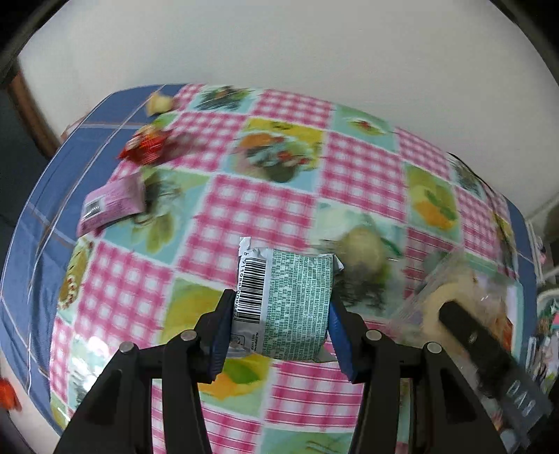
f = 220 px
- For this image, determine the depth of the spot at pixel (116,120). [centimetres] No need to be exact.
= 29
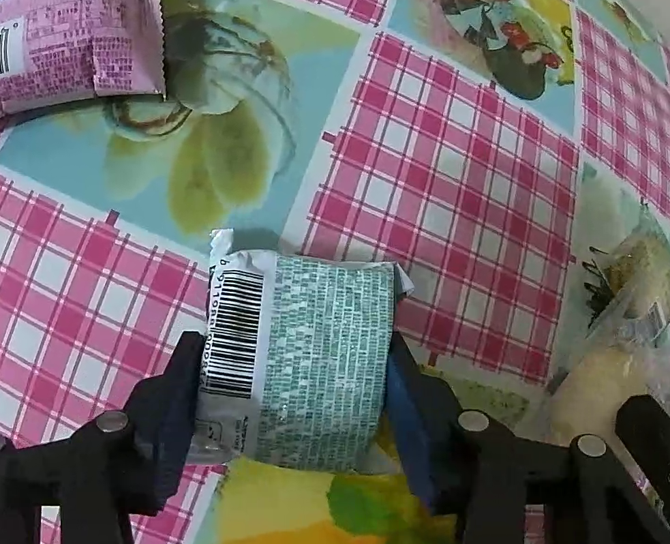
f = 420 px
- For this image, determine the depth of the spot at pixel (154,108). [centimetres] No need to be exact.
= 14
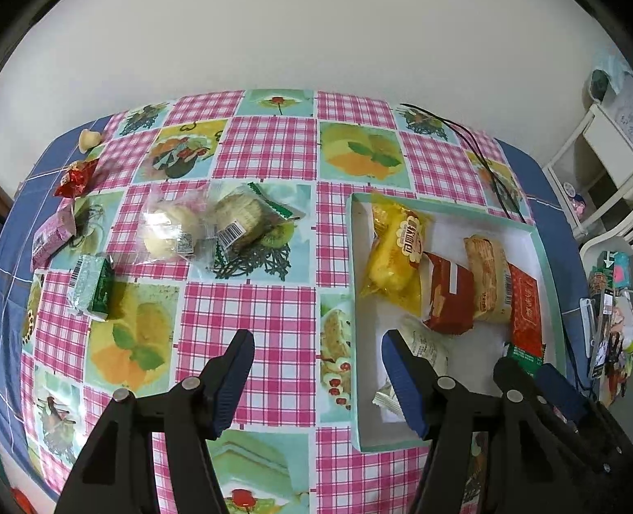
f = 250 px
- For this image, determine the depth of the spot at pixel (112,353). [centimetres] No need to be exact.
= 17
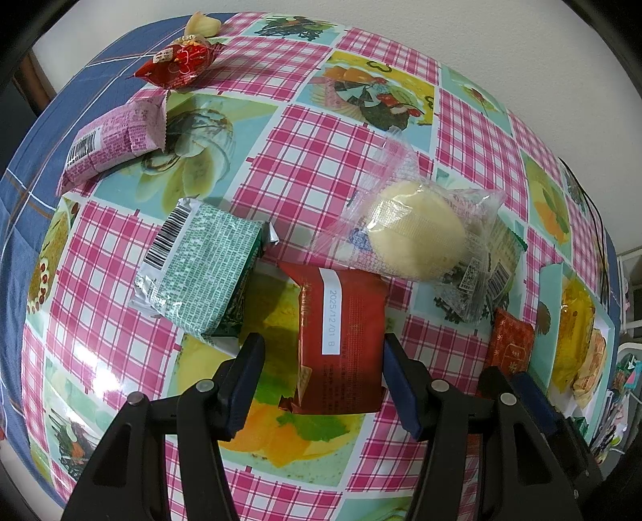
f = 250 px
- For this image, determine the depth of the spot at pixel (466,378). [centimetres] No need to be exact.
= 14
